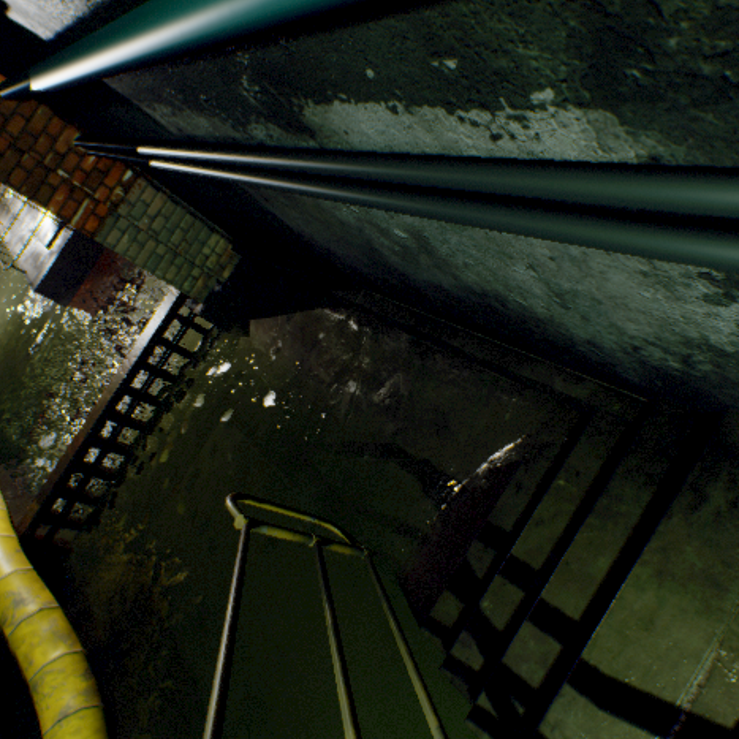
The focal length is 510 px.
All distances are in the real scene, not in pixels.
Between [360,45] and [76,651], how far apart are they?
4.76 m

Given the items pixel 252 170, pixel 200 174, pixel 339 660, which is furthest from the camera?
pixel 200 174

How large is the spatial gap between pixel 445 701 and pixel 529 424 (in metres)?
1.56

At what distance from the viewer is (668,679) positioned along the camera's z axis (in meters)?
1.41

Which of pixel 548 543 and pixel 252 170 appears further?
pixel 548 543

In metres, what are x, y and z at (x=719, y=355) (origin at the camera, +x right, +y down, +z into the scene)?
(0.91, -0.04, 1.30)

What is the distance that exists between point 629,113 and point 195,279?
4.64 meters

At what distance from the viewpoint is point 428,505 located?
119 inches

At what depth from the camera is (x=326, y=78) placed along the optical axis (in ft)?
3.74

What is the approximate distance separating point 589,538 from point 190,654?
3.47 metres

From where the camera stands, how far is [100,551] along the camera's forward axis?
16.8ft

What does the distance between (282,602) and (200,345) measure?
2930 mm

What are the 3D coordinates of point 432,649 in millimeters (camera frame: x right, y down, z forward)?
(361, 1593, 2844)

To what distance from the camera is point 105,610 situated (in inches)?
183

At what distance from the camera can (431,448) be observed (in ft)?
10.2

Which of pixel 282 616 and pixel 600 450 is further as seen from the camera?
pixel 282 616

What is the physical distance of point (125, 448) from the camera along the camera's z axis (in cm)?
534

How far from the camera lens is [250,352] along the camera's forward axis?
488 cm

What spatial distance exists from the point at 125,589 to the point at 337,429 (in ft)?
8.72

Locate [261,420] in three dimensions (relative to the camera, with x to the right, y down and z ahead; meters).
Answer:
(-0.94, 0.44, 4.43)

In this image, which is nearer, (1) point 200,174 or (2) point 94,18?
(2) point 94,18

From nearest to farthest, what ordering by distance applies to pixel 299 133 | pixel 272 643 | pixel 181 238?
pixel 299 133 < pixel 272 643 < pixel 181 238

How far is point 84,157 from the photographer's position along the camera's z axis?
3899mm
